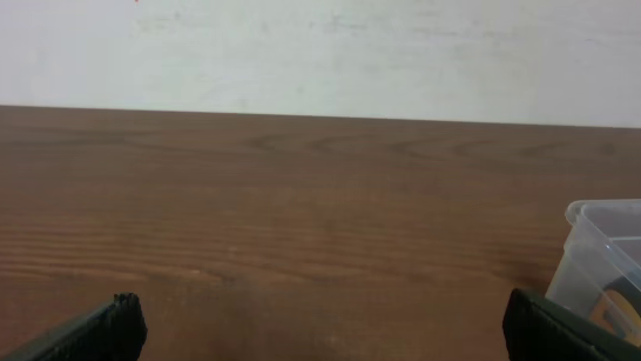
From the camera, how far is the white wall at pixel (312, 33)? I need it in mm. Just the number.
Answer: 546
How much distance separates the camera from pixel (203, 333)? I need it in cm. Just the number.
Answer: 27.5
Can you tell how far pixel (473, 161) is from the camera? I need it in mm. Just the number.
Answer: 520
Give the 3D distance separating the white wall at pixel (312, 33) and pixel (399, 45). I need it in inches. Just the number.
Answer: 5.1
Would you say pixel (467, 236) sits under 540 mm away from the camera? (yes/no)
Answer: Yes.
